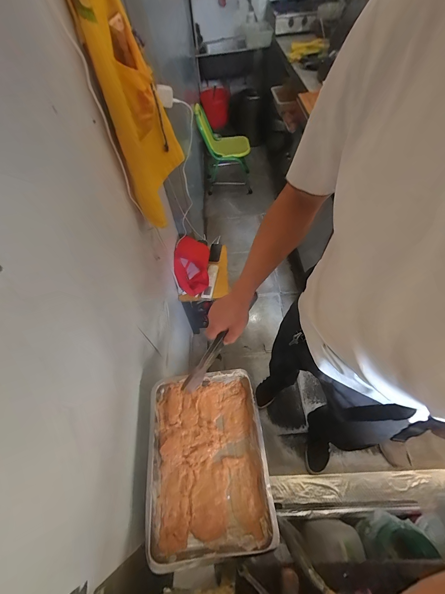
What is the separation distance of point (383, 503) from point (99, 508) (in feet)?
3.708

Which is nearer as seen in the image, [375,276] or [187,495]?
[375,276]

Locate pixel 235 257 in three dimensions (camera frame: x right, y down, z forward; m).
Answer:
(0.095, -0.291, 1.792)

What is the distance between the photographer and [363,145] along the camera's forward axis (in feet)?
0.777

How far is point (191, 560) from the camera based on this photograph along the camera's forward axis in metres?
0.458

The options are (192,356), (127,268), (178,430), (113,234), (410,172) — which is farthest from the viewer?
(192,356)

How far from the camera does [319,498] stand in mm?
1031

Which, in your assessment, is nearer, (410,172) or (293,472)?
(410,172)

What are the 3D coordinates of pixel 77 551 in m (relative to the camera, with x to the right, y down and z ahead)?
(-0.280, 0.492, 0.466)

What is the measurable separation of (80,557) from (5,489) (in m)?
0.197

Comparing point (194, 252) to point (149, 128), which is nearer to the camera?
point (149, 128)

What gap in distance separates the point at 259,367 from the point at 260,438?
0.827 m

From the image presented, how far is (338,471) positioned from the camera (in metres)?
1.095

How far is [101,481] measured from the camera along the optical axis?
1.781 ft

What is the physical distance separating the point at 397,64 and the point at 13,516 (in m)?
0.855

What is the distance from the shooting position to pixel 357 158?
24.6 centimetres

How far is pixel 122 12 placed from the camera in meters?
0.509

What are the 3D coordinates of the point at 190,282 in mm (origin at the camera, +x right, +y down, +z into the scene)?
(-157, -73, 1194)

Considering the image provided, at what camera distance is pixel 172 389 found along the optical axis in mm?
628

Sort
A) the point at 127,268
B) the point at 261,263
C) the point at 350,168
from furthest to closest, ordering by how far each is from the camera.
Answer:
the point at 127,268
the point at 261,263
the point at 350,168

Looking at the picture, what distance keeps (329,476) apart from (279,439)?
0.830ft

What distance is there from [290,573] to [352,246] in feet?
2.159

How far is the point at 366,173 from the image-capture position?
0.241m
